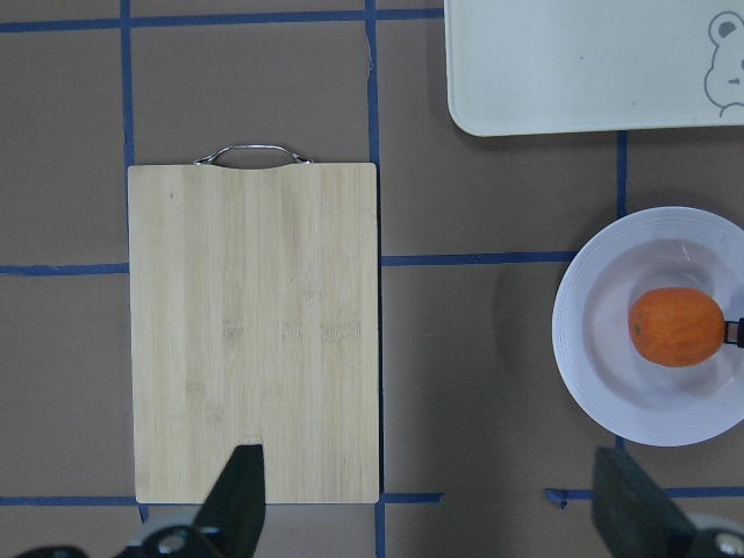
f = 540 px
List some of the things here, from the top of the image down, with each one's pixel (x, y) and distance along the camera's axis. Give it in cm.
1. white tray: [515, 66], 51.8 cm
2. wooden cutting board: [254, 293], 52.5 cm
3. orange fruit: [674, 327], 46.3 cm
4. white plate: [636, 399], 51.1 cm

